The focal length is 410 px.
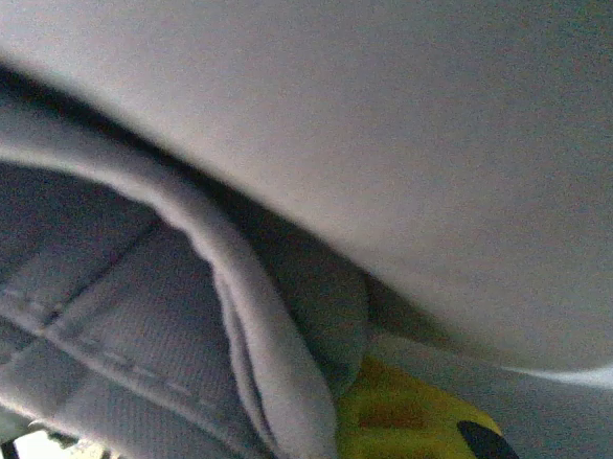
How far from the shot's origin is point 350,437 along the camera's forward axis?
2.35 inches

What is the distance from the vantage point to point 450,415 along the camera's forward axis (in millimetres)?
65

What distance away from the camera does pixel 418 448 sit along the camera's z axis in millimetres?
59

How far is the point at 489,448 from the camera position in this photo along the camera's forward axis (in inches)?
2.23

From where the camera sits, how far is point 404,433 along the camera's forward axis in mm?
61

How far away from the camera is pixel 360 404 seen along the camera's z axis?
0.070m
